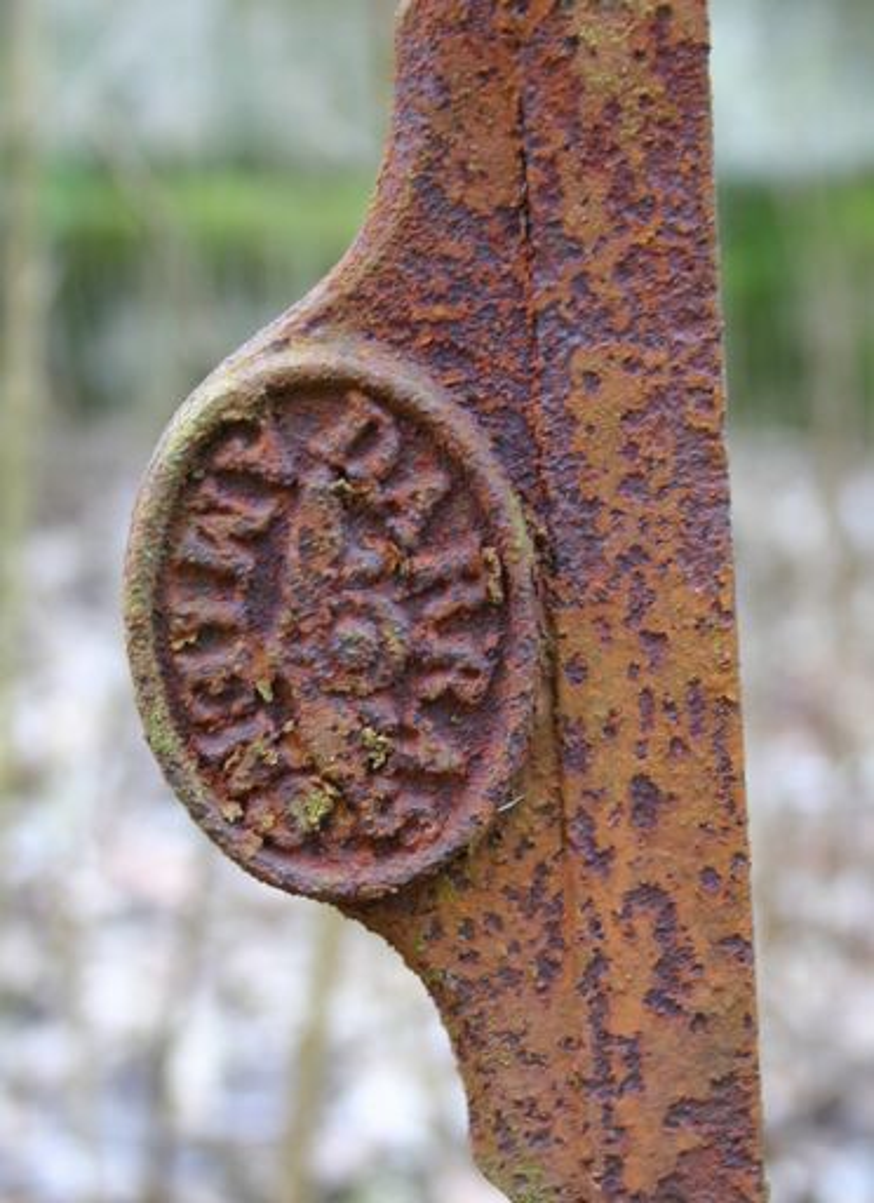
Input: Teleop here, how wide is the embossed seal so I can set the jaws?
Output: 4.7 cm
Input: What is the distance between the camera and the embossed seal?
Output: 33.7 cm
